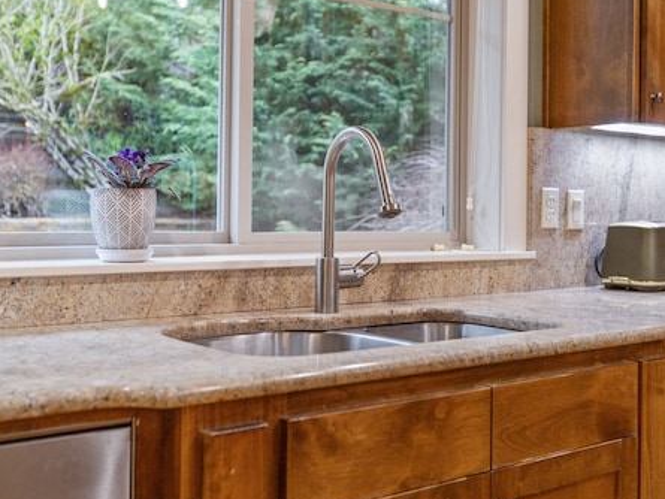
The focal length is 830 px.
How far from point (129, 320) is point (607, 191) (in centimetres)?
155

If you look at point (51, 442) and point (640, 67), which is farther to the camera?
point (640, 67)

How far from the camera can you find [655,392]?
1.65 metres

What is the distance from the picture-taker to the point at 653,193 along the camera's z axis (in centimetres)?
266

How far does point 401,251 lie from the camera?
2194 millimetres

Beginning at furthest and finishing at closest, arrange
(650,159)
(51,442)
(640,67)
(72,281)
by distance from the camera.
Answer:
1. (650,159)
2. (640,67)
3. (72,281)
4. (51,442)

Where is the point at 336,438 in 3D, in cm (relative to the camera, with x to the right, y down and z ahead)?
(1, 27, 119)

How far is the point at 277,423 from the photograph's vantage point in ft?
3.78

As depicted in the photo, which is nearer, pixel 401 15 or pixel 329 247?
pixel 329 247

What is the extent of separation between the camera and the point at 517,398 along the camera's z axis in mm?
1412

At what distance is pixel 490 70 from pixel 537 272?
0.58m

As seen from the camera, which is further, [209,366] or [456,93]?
[456,93]

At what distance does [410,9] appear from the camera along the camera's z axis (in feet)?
7.39

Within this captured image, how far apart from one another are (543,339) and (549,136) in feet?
3.45

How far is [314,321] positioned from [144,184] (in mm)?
445

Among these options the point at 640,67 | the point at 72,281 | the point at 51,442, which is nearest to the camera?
the point at 51,442

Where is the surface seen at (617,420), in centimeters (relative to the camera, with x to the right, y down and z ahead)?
(55, 33, 158)

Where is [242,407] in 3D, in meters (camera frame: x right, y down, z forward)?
(-0.12, 0.21, 1.12)

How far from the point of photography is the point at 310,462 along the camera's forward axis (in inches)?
46.0

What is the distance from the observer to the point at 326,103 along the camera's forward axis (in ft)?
6.96

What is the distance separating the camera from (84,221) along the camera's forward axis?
1.78 metres

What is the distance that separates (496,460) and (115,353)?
646 mm

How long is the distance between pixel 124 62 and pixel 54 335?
0.67m
